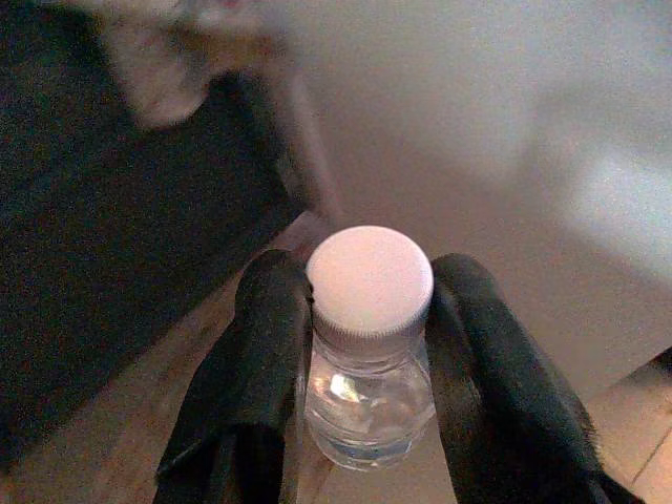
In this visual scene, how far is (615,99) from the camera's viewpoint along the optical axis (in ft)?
0.671

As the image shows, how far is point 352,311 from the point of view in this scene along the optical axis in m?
0.087

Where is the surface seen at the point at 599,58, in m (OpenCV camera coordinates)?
(0.120, -0.088, 0.195)

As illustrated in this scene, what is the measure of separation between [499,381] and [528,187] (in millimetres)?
256

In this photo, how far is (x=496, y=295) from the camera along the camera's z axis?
78 millimetres

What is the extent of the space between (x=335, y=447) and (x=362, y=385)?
28mm

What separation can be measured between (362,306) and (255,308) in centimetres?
2.4

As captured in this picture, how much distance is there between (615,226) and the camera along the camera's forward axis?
266 mm

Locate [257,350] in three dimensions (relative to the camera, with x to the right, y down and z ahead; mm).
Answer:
(-12, 15, 65)

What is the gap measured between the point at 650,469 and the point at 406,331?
2.815ft

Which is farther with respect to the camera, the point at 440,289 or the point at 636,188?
the point at 636,188

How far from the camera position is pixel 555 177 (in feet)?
0.870

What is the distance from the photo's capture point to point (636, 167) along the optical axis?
0.227 meters

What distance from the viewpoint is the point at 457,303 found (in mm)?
77

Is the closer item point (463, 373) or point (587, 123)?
point (463, 373)

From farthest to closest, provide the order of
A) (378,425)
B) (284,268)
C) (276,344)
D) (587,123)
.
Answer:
(587,123) > (378,425) > (284,268) > (276,344)

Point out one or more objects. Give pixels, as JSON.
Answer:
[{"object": "clear water bottle", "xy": [370, 275]}]

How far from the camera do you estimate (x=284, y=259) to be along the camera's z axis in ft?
0.296
